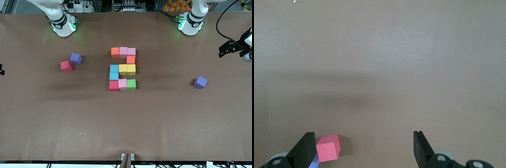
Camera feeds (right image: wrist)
fingers to the spare red cube at 328,148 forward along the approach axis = 34.7 centimeters
the spare red cube at 328,148 height off gripper centerline, wrist view = down by 22.4 centimeters
side offset from the jaws to the spare red cube at 328,148 = left by 13.8 centimeters
